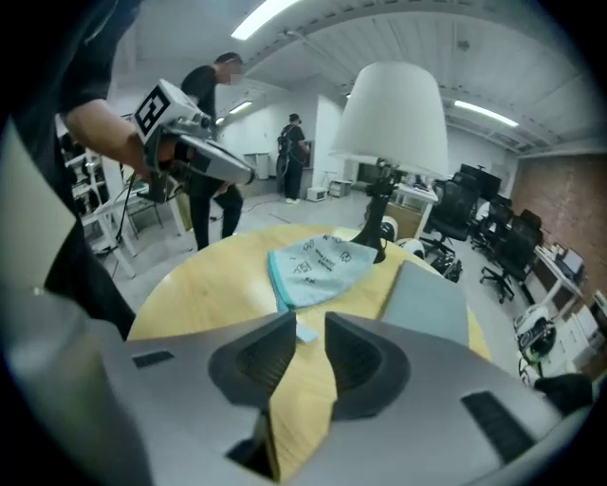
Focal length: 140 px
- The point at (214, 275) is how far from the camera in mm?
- 248 millimeters
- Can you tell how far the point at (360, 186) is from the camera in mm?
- 4737 millimeters
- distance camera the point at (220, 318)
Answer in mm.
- 180 millimeters
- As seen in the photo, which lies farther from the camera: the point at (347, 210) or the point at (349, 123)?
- The point at (347, 210)
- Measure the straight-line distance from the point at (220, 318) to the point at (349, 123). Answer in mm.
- 357 millimeters
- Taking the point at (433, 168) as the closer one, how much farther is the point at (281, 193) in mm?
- 3470 millimeters
